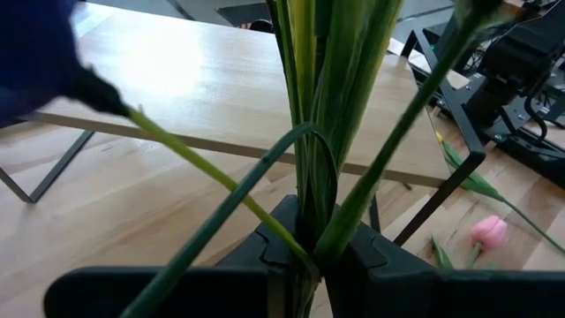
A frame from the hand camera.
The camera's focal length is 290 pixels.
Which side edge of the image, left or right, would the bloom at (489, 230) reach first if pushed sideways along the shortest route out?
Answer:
right
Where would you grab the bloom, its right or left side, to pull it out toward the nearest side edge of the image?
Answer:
right
